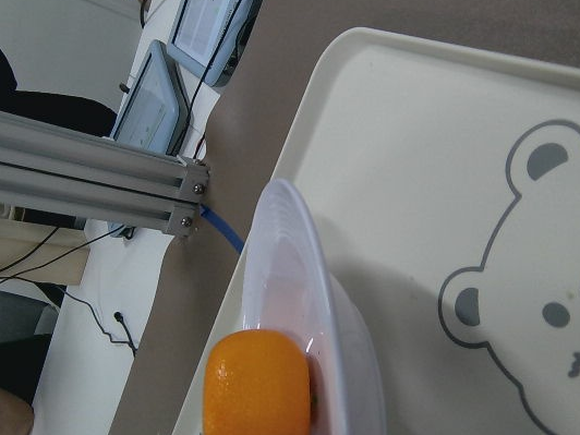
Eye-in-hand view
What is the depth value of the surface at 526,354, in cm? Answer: 20.2
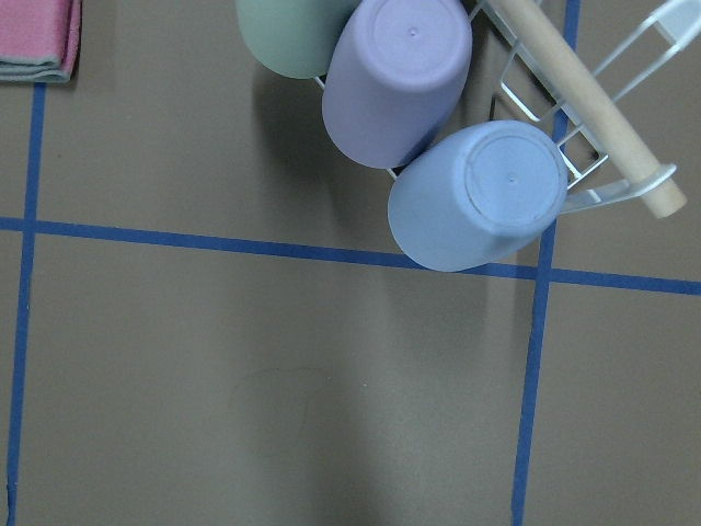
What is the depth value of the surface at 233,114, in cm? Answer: 39.1
